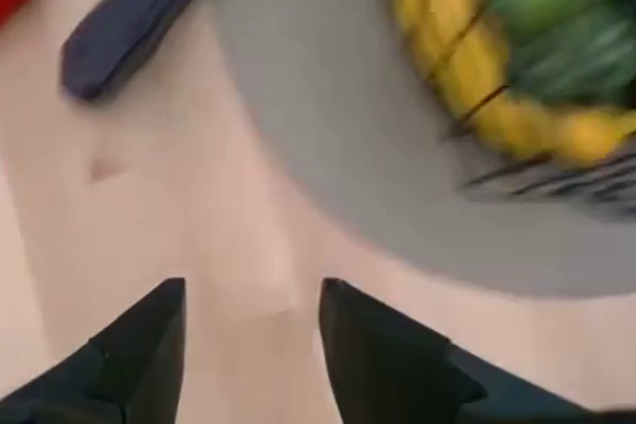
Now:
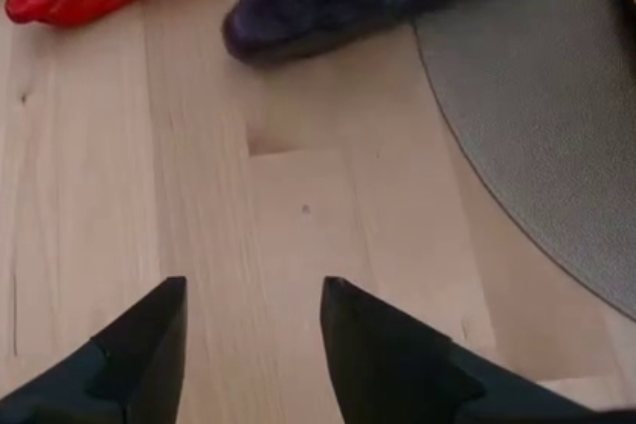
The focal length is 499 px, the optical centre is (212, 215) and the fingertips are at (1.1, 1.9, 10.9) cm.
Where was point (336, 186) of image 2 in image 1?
[165, 195]
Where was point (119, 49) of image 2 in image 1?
out of view
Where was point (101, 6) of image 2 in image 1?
out of view
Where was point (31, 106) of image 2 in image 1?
out of view
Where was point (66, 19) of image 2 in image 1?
out of view
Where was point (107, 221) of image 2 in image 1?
out of view
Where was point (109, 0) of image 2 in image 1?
out of view
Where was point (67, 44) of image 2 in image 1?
out of view
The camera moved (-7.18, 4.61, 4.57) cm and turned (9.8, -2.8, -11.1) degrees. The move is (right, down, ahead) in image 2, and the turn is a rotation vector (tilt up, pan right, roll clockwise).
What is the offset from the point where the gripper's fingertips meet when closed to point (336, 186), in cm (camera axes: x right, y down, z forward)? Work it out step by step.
In image 1: (165, 195)
Lens distortion: small
With the camera's turn undone = (165, 195) rotated by (-9.8, 2.8, 11.1) degrees = (186, 274)
Shift in x = 186 - 336 = -150 px
Pixels from centre = 186 - 212 = -26 px
Depth = (focal length · move right - pixels from centre · move ahead) / shift = (499 · (-7.18) - (-26) · 4.57) / (-150) = (-3582.82 - (-118.82)) / (-150) = -3464 / (-150) = 23.1 cm
Right of the camera = (x - centre x) · depth / focal length = (336 - 212) · 23.1 / 499 = 5.7 cm
Down from the camera = (y - centre y) · depth / focal length = (186 - 215) · 23.1 / 499 = -1.3 cm
From the fingertips = (right, down, depth) - fingertips = (5.7, -1.3, 23.1) - (1.1, 1.9, 10.9) = (4.6, -3.2, 12.2) cm
If I closed now, would that point be between the fingertips? no
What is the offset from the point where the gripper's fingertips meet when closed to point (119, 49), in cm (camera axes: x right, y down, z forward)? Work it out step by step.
In image 1: out of view, so can't triangulate
Depth ≈ 26.0 cm
Right of the camera = (x - centre x) · depth / focal length = (119 - 212) · 26.0 / 499 = -4.8 cm
Down from the camera = (y - centre y) · depth / focal length = (49 - 215) · 26.0 / 499 = -8.6 cm
From the fingertips = (right, down, depth) - fingertips = (-4.8, -8.6, 26.0) - (1.1, 1.9, 10.9) = (-5.9, -10.5, 15.1) cm
If I closed now, would that point be between the fingertips? no
